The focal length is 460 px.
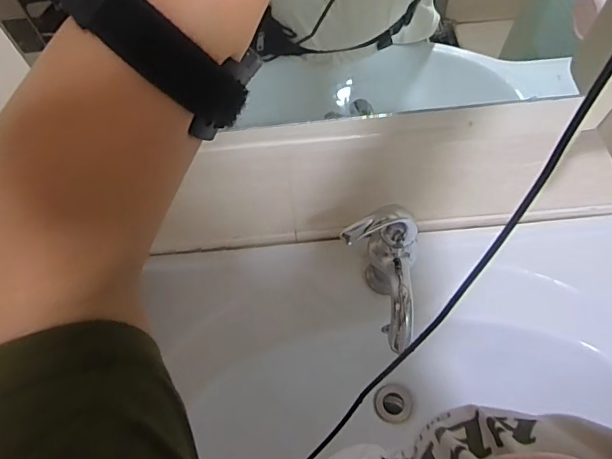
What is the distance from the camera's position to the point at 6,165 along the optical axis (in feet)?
0.530

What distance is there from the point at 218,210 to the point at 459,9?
2055mm

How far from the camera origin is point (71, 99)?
6.58 inches

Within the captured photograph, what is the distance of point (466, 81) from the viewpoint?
2.943 ft

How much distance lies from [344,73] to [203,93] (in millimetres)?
788

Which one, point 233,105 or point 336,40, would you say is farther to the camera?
point 336,40

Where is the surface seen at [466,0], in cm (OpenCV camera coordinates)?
(75.2, -107.1, 214.3)

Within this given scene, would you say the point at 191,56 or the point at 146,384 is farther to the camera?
the point at 146,384

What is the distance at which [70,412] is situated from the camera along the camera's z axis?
0.541 ft

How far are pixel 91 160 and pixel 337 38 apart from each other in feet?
2.295

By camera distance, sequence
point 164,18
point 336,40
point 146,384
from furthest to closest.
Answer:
point 336,40
point 146,384
point 164,18

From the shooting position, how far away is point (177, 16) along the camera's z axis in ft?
0.531

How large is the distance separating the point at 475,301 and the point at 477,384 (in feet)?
0.438

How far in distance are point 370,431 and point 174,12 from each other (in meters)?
0.721

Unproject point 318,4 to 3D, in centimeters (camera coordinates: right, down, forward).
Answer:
(1.8, -33.2, 67.8)

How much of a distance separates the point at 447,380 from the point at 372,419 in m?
0.140

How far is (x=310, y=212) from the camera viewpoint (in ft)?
2.162

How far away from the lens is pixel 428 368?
76.4cm

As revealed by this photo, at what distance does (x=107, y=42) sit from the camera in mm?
159

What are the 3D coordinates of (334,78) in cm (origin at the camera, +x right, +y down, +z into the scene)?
(5.6, -30.2, 91.8)

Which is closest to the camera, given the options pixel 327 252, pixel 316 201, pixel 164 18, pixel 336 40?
pixel 164 18

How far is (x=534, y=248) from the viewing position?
2.283 feet

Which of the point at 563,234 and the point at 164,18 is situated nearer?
the point at 164,18
